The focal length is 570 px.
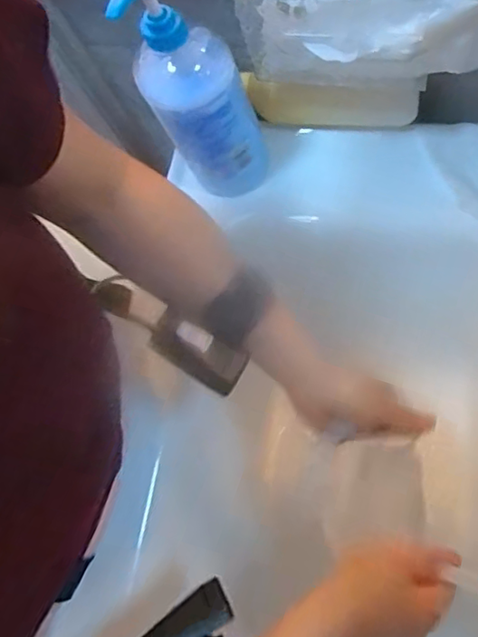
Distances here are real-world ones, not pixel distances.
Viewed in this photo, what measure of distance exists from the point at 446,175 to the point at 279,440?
323mm

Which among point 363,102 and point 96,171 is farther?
point 363,102

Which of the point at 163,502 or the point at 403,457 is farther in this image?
the point at 163,502

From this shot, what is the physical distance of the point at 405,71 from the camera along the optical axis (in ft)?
1.574

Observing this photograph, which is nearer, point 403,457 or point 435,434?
point 403,457

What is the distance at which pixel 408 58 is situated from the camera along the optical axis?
46.4 centimetres

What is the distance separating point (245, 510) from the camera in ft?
1.885

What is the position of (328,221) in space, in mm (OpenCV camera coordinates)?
(103, -112, 621)

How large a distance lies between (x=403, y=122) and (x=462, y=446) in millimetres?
345

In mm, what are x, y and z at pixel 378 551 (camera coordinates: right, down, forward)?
(112, 173, 457)

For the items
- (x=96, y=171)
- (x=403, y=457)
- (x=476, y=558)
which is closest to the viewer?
(x=96, y=171)

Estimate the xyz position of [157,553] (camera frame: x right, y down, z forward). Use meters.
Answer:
(-0.061, 0.197, 0.570)

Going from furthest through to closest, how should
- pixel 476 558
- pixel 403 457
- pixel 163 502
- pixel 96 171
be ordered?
pixel 163 502 → pixel 476 558 → pixel 403 457 → pixel 96 171

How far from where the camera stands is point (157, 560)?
567 mm

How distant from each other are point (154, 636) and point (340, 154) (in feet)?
1.483

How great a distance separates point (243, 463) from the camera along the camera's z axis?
22.97 inches

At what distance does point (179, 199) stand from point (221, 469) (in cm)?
27.9

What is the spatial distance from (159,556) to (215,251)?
0.963ft

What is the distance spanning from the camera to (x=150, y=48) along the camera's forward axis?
18.56 inches

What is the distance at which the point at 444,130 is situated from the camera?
22.60 inches

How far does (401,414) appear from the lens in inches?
18.12

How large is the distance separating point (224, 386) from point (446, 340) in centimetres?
28.0

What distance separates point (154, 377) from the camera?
0.595 metres
